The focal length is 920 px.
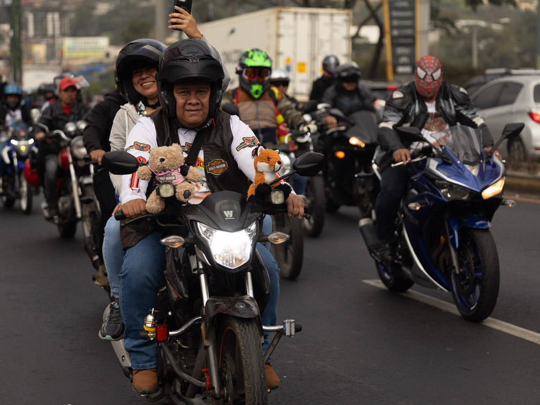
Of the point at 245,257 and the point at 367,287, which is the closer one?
the point at 245,257

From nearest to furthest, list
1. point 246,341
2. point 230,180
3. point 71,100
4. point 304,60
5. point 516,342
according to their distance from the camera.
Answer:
point 246,341, point 230,180, point 516,342, point 71,100, point 304,60

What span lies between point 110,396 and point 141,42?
7.33ft

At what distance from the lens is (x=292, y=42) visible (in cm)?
2724

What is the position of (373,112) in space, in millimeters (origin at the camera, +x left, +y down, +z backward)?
(-1288, -1128, -11447)

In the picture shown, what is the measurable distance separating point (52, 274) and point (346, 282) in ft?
9.52

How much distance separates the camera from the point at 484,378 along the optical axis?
5335 millimetres

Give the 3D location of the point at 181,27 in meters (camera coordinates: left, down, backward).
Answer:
(0.53, -1.05, -5.52)

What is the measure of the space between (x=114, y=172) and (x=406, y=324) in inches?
129

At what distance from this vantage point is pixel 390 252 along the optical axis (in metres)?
7.24

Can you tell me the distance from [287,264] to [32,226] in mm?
5044

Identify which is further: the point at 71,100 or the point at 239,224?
the point at 71,100

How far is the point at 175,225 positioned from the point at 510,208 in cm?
924

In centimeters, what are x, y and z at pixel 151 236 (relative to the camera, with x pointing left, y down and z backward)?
(57, 16, -444)

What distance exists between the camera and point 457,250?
6560 millimetres

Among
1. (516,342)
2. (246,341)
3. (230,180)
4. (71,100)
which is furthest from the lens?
(71,100)

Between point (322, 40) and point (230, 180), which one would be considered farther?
point (322, 40)

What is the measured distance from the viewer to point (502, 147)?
16825 millimetres

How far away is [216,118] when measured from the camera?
14.9 feet

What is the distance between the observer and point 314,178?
402 inches

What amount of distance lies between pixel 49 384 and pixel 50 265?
13.4 ft

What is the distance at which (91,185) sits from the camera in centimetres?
918

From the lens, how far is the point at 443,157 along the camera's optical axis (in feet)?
21.0
